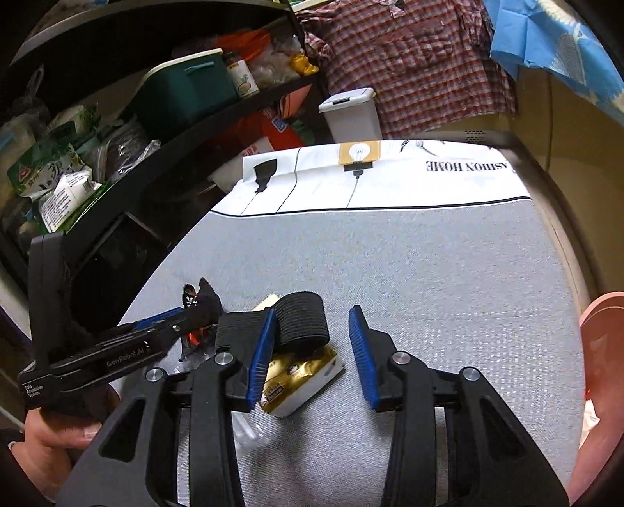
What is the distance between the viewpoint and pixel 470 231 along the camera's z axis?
16.8 centimetres

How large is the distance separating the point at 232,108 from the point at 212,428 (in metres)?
0.572

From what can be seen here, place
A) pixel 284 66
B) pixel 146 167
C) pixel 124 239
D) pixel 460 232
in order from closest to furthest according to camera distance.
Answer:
pixel 460 232 < pixel 146 167 < pixel 124 239 < pixel 284 66

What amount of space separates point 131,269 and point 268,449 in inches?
18.69

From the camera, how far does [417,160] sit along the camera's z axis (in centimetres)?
26.0

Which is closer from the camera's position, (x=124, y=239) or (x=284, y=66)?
(x=124, y=239)

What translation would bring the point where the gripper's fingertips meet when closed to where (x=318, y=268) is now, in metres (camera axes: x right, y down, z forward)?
(0.005, -0.026, 0.082)

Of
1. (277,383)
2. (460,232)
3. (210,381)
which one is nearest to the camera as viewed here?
(210,381)

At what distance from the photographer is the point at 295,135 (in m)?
0.808

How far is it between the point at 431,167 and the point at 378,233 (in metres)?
0.121

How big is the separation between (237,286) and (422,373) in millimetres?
198

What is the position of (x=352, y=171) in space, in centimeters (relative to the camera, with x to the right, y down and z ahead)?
(5.3, -11.0, 29.8)

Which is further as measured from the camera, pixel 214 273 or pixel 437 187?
pixel 214 273

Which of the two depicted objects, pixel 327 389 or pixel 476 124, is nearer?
pixel 327 389

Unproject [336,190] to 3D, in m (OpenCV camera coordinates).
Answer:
(0.031, -0.083, 0.294)

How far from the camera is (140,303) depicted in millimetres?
250

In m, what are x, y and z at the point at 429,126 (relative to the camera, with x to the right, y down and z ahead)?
(0.500, -0.549, 0.826)

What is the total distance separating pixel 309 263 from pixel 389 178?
0.145m

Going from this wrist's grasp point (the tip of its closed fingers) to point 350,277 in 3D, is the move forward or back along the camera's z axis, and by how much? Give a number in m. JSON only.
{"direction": "forward", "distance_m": 0.062}

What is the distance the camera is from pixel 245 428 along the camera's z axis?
0.126m

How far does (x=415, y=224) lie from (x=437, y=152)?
0.131 meters

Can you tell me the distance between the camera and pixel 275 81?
689 millimetres

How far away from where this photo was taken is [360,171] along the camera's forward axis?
294mm

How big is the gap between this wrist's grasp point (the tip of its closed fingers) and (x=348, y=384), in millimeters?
47

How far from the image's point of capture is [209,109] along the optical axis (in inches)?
16.69

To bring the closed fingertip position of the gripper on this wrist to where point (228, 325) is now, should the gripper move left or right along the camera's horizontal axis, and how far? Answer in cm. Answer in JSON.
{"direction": "left", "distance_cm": 3.9}

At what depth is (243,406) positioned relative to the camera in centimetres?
6.2
